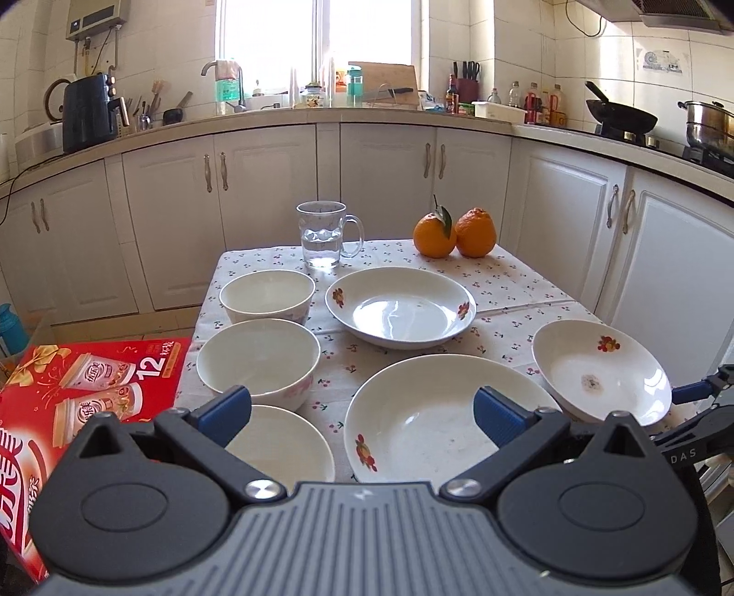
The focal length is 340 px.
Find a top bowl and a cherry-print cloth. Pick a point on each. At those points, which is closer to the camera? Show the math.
Top bowl: at (274, 292), depth ~ 41.1 cm
Cherry-print cloth: at (516, 300), depth ~ 47.8 cm
Compare the depths: 41.1 < 47.8
Answer: top bowl
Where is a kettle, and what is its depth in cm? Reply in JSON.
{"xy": [100, 127], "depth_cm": 87.0}
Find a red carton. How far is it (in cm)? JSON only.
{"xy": [80, 371], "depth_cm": 33.8}
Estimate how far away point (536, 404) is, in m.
0.263
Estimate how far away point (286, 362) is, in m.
0.318
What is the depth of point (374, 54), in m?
1.446
